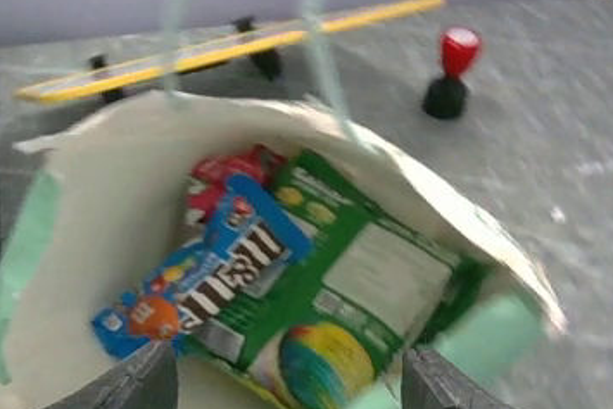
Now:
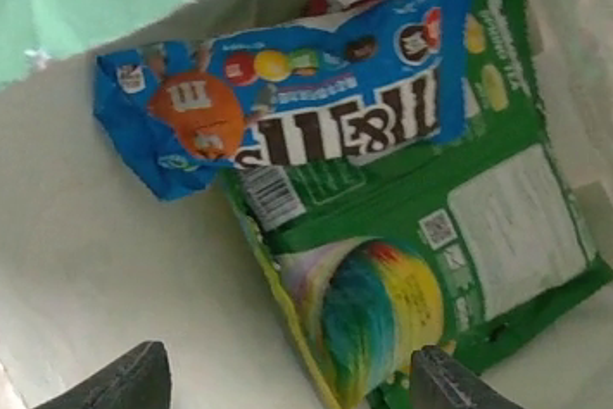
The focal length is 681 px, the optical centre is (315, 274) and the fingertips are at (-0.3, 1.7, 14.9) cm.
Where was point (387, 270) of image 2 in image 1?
[308, 340]
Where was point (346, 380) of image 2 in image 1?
out of view
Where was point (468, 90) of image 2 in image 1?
[302, 222]
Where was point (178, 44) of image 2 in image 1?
[126, 293]
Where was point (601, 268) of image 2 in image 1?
[474, 265]
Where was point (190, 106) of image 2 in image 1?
[145, 317]
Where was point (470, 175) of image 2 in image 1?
[331, 262]
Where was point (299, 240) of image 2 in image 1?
[250, 354]
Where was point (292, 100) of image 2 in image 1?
[190, 282]
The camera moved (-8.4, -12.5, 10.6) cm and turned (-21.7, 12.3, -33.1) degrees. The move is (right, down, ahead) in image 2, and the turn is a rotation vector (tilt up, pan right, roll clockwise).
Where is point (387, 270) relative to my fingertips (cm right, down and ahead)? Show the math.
Match in image 1: (308, 340)
Lens distortion: small
With the camera's turn undone = (308, 340) rotated by (21.7, -12.3, 33.1) degrees = (202, 29)
Parallax in y = 29 − 270 = -241 px
Pixels from centre = 29 − 274 = -245 px
Depth = (focal length × move down − pixels from centre × move ahead) ÷ parallax = (681 × (-12.5) − (-245) × 10.6) ÷ (-241) = (-8512.5 − (-2597)) ÷ (-241) = -5915.5 ÷ (-241) = 24.5 cm
Right of the camera = (x − centre x) × depth ÷ focal length = (387 − 315) × 24.5 ÷ 681 = 2.6 cm
Down from the camera = (y − centre y) × depth ÷ focal length = (270 − 274) × 24.5 ÷ 681 = -0.1 cm
From the fingertips = (right, down, depth) − fingertips = (2.6, -0.1, 24.5) − (-0.3, 1.7, 14.9) = (2.9, -1.8, 9.6) cm
If I closed now, would that point be between the fingertips? no
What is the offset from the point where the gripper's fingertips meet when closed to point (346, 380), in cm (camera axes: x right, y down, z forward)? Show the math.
Match in image 1: out of view, so can't triangulate
Depth by eye ≈ 24.7 cm
Right of the camera = (x − centre x) × depth ÷ focal length = (346 − 315) × 24.7 ÷ 681 = 1.1 cm
Down from the camera = (y − centre y) × depth ÷ focal length = (380 − 274) × 24.7 ÷ 681 = 3.8 cm
From the fingertips = (right, down, depth) − fingertips = (1.1, 3.8, 24.7) − (-0.3, 1.7, 14.9) = (1.4, 2.1, 9.8) cm
If I closed now, would that point be between the fingertips? no
